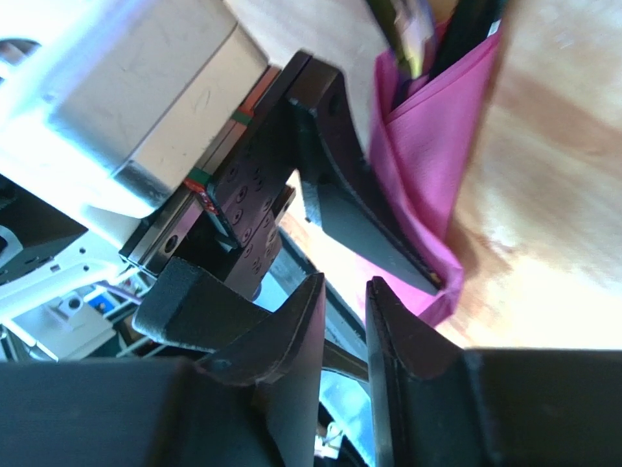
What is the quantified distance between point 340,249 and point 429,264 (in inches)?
5.02

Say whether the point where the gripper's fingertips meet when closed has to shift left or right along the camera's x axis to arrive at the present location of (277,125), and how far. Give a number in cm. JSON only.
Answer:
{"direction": "left", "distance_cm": 2.3}

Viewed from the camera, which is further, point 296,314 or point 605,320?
point 605,320

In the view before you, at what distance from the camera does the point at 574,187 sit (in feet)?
0.381

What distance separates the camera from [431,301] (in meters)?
0.204

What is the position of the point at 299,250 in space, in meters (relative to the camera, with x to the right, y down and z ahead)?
(-0.011, 0.017, 0.439)

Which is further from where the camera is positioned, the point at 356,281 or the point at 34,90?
the point at 356,281

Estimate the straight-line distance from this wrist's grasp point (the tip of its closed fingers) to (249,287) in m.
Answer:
0.060

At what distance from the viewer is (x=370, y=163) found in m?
0.171

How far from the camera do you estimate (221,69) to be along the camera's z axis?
87 mm

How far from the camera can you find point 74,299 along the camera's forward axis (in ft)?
3.352

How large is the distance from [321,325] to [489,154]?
81 millimetres

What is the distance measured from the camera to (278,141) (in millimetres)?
147

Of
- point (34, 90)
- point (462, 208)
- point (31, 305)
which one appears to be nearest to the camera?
point (34, 90)

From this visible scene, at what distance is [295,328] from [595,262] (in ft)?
0.321

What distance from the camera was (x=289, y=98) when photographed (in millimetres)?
134

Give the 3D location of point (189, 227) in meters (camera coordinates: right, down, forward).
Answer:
(-0.037, -0.002, 0.133)

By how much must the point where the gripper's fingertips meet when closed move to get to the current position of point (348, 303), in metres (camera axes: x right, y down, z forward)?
(0.022, 0.045, 0.218)

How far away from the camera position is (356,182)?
16.3 cm

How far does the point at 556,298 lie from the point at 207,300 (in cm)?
12.2

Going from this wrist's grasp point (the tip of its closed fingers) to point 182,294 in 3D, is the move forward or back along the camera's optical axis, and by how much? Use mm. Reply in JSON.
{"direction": "back", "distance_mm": 33}

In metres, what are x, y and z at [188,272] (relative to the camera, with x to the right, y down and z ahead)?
(-0.034, 0.011, 0.119)

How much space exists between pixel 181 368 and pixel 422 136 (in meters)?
0.131

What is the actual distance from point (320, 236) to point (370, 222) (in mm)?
162

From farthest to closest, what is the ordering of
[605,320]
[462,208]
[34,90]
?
[462,208] → [605,320] → [34,90]

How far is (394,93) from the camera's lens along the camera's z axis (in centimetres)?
15.3
